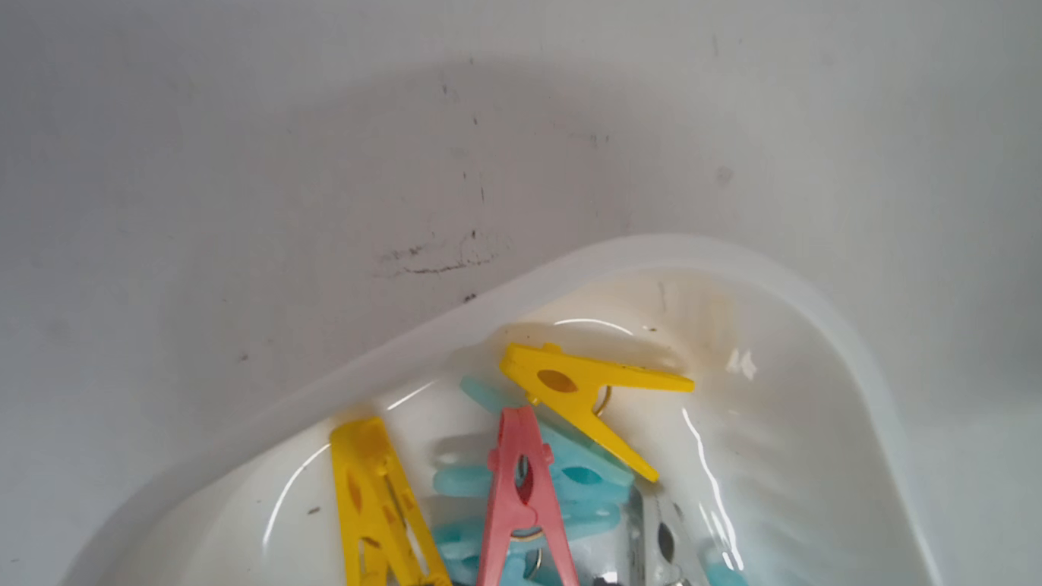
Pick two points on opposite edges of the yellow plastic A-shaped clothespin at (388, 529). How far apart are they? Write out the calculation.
True size ~ 2.4 cm
Edges: (341, 536), (427, 525)
Size in pixels = sqrt((427 - 341)**2 + (536 - 525)**2) = 87 px
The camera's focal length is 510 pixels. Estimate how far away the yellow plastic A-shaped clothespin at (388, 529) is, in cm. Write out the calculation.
Distance from the camera = focal length * true size / size in pixels = 510 * 2.4 / 87 = 14.1 cm
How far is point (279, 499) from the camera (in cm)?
14.4
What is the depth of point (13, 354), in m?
0.13
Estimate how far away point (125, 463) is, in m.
0.14
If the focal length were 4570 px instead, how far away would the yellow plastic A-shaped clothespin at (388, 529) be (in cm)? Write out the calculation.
Distance from the camera = focal length * true size / size in pixels = 4570 * 2.4 / 87 = 126.1 cm
